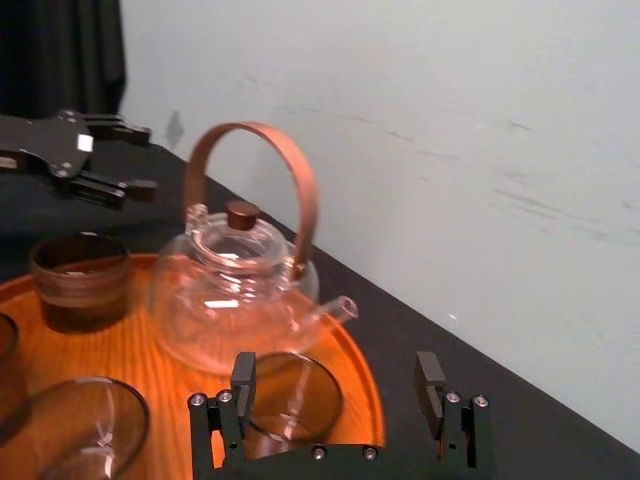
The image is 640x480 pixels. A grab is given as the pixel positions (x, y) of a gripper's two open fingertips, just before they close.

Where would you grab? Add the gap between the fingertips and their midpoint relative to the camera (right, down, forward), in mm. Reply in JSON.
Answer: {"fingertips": [[17, 287], [143, 276]], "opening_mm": 90, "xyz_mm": [-197, 30, 324]}

